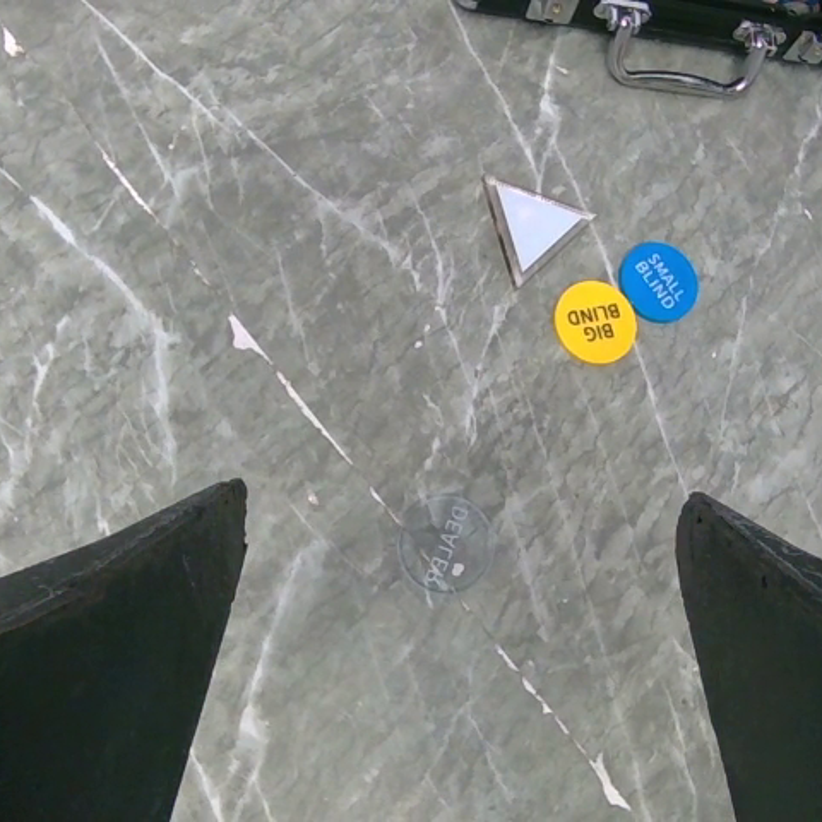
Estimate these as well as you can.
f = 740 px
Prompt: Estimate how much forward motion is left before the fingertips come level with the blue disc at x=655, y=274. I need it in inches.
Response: Estimated 10.5 inches.

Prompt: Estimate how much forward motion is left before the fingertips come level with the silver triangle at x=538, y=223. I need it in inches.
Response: Estimated 10.9 inches.

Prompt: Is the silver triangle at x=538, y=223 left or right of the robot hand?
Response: I'd say right.

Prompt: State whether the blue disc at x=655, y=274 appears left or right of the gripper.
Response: Right!

